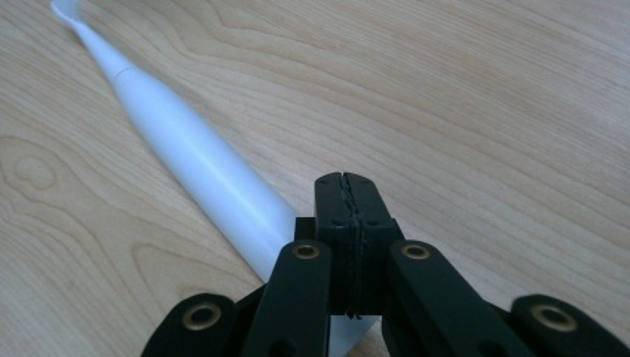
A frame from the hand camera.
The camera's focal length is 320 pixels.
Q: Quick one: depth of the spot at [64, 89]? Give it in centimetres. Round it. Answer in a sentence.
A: The range from the camera to the spot at [64, 89] is 17 centimetres.
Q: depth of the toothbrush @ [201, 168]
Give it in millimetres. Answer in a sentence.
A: Relative to the camera, the toothbrush @ [201, 168] sits at a depth of 132 millimetres.
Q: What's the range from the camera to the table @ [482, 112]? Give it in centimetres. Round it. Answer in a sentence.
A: The table @ [482, 112] lies at roughly 15 centimetres from the camera.
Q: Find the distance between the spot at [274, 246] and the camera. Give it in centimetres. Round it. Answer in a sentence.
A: Seen from the camera, the spot at [274, 246] lies at a depth of 9 centimetres.
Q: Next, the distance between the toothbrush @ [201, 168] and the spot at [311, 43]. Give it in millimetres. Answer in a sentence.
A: The real-world distance between the toothbrush @ [201, 168] and the spot at [311, 43] is approximately 91 millimetres.
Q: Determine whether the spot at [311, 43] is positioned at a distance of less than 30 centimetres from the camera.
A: Yes
